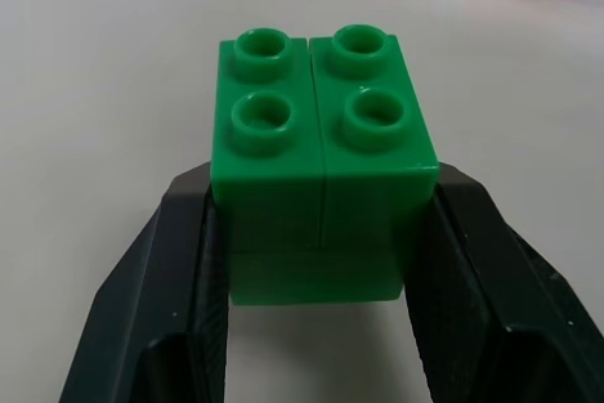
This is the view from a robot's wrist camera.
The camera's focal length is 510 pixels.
The span of the green cube near (330, 147) from edge to edge is 33 millimetres.
At full length, the green cube near (330, 147) measures close to 49 millimetres.
